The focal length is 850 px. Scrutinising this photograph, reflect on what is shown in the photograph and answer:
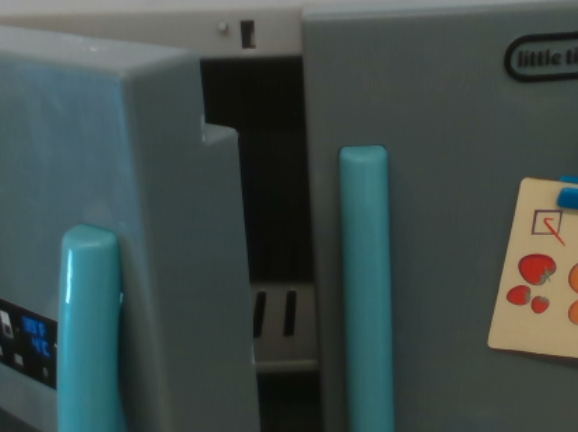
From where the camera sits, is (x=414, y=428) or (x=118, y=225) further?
(x=414, y=428)

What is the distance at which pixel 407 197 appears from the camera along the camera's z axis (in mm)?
345

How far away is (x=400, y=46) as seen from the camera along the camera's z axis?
0.329m

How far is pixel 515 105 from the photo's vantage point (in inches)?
13.12

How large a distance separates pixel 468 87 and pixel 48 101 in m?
0.157

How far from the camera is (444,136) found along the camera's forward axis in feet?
1.108

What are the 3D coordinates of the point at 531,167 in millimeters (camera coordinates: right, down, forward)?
(98, -20, 340)

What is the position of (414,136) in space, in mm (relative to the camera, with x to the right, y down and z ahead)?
(50, -32, 338)

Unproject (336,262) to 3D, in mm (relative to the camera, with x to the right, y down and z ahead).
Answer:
(19, 19, 349)

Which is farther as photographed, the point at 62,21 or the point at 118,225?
the point at 62,21

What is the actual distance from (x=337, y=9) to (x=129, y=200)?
0.123m

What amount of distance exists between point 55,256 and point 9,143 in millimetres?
42

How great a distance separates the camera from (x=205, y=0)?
397 millimetres

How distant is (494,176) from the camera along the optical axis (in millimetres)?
342

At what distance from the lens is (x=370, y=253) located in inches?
13.14

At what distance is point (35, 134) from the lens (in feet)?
0.945

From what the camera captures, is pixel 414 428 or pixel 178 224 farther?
pixel 414 428

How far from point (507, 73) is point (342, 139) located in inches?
2.74

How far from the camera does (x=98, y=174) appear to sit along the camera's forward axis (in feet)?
0.888

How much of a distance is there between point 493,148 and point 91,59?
160 millimetres

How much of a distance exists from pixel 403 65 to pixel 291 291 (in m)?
0.180
